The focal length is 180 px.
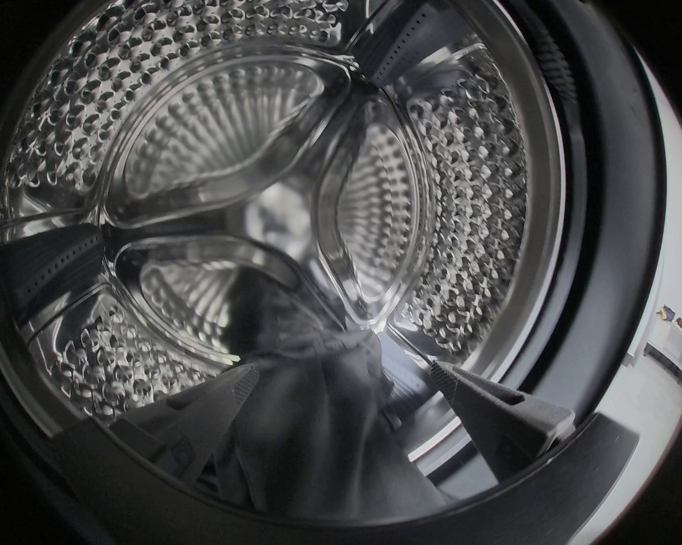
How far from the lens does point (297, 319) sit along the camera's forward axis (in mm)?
285

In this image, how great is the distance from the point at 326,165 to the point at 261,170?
0.076 metres

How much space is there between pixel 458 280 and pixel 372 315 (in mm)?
154

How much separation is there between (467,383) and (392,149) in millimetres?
338

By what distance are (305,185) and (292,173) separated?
0.062 ft

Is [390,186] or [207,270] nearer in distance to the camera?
[207,270]

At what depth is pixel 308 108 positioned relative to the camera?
17.8cm

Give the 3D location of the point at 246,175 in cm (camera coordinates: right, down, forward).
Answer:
(-10.2, -10.5, 17.3)

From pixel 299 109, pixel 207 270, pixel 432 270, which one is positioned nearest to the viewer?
pixel 299 109

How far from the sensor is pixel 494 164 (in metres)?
0.159

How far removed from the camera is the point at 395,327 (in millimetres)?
304

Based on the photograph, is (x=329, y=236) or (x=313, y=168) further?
(x=329, y=236)

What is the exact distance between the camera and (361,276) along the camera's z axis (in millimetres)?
299

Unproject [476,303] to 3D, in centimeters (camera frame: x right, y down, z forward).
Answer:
(17.9, 4.1, 20.8)

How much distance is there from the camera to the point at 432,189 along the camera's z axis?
0.264 m

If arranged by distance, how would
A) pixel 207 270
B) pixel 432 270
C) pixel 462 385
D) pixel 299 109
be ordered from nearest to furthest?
pixel 462 385, pixel 299 109, pixel 207 270, pixel 432 270

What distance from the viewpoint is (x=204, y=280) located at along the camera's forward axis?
21.5 cm

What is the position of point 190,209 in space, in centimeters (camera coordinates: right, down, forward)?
(-17.0, -7.1, 16.9)

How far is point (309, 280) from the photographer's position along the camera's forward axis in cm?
24.5

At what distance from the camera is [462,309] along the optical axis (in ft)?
0.728

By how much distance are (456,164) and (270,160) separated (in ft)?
0.787

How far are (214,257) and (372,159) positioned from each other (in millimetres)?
307

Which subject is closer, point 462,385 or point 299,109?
point 462,385
